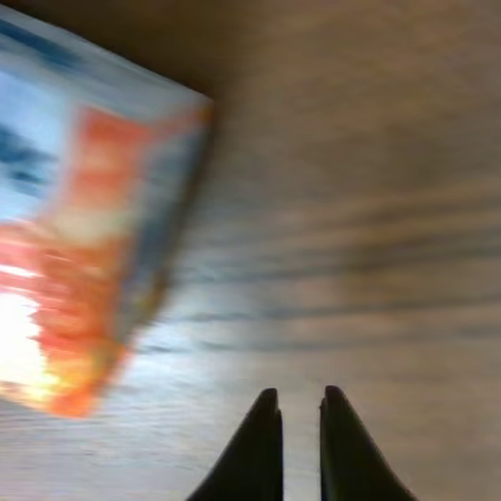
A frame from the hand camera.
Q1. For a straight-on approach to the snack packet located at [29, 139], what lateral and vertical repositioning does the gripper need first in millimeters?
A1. 48 to the left, 55 up

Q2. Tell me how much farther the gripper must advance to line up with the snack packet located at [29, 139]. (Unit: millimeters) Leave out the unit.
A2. 9

